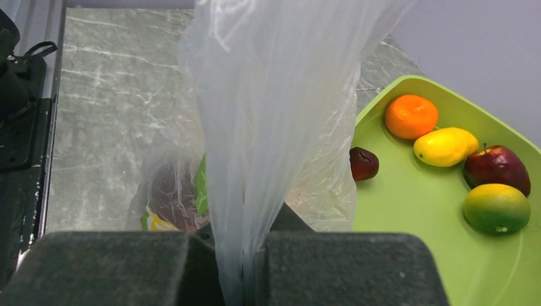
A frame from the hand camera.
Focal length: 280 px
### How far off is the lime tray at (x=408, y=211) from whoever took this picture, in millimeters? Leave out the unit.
408

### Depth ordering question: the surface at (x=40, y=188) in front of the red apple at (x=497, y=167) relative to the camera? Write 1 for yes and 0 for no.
1

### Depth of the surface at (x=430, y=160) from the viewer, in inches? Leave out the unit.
17.2

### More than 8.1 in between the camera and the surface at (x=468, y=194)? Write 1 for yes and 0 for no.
1

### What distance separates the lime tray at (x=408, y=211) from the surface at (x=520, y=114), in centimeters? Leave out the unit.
28.1

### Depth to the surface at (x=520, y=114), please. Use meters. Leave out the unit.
0.472

